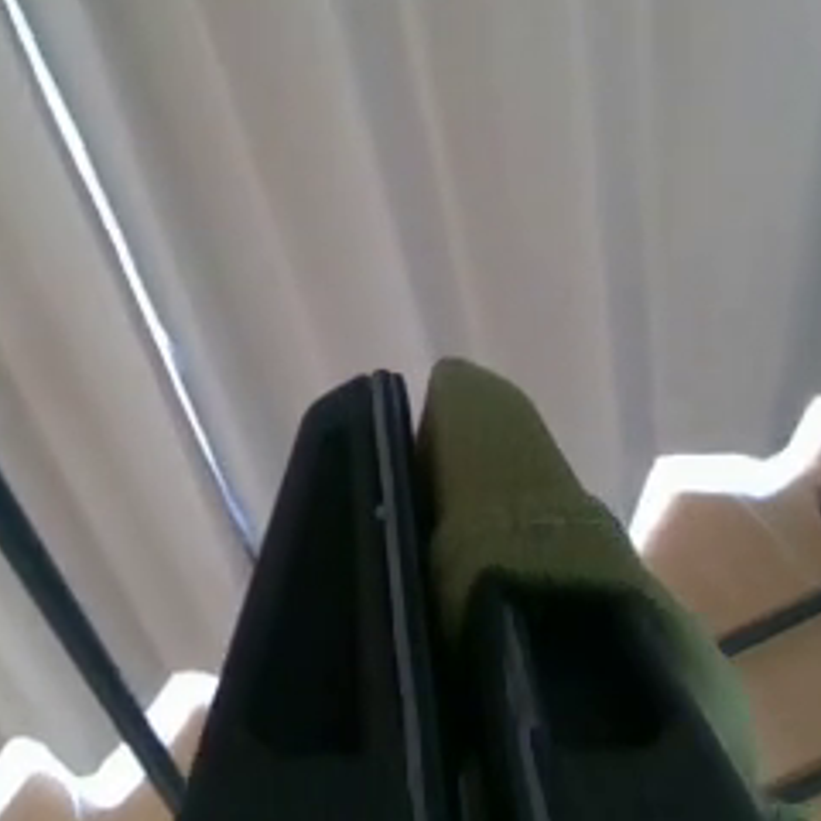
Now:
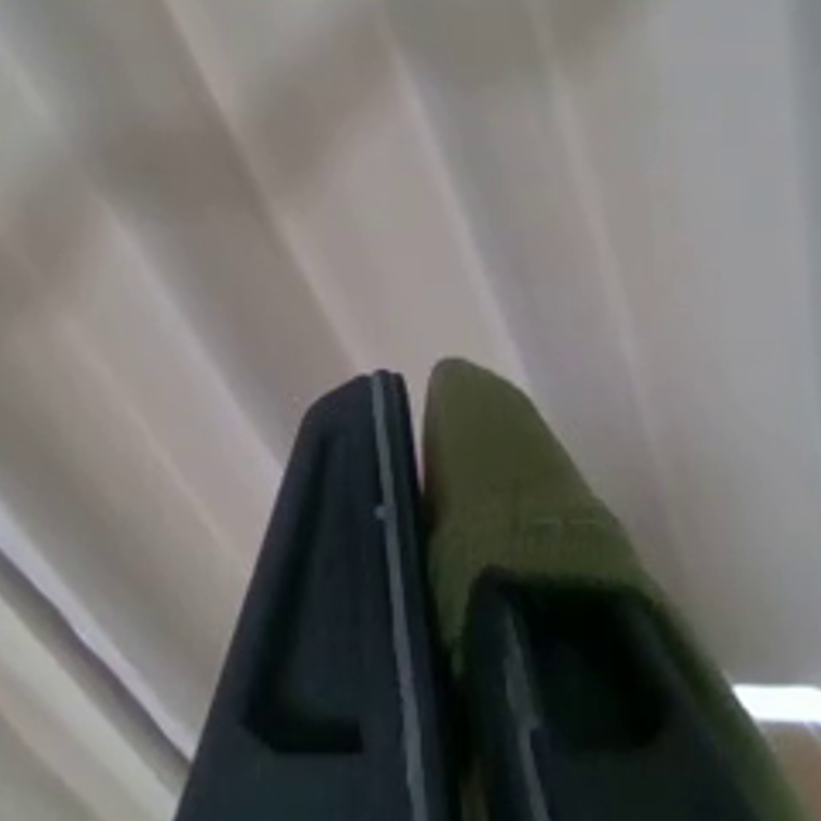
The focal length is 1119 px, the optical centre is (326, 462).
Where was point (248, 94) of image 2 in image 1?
out of view
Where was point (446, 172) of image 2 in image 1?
out of view
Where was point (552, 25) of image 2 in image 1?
out of view
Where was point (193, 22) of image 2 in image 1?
out of view
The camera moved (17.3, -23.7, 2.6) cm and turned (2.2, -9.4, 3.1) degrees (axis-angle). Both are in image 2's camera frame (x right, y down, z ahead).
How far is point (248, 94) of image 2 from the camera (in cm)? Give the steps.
In image 1: out of view, so can't triangulate
Depth ≈ 56.8 cm
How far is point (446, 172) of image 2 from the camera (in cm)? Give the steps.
In image 1: out of view, so can't triangulate
Depth ≈ 62.9 cm
